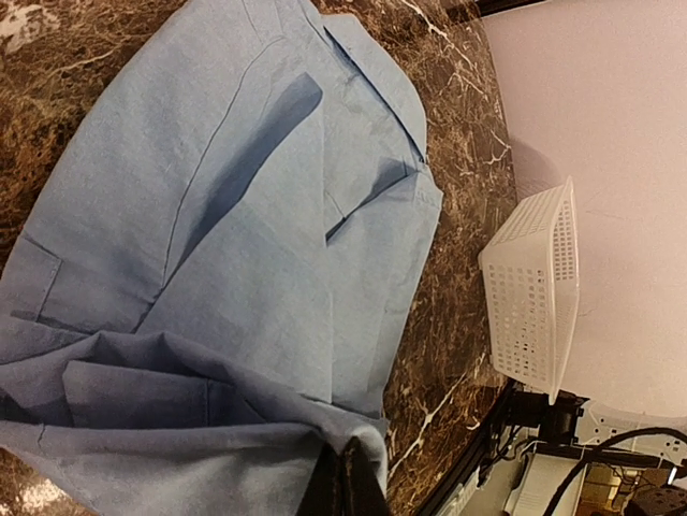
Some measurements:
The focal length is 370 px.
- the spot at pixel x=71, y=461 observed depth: 11 centimetres
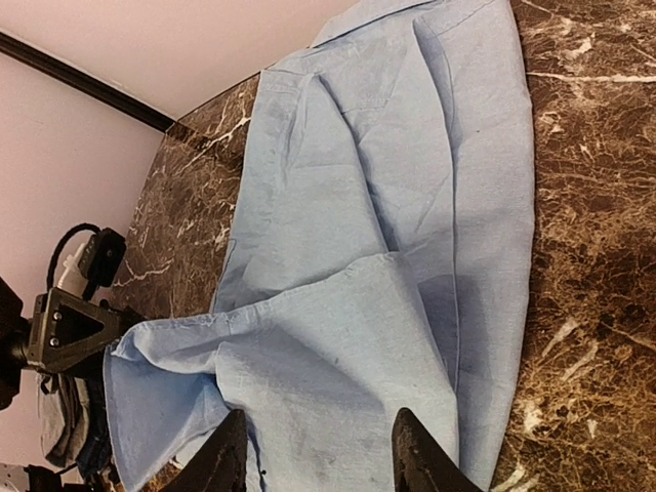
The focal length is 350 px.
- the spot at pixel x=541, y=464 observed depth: 12 centimetres
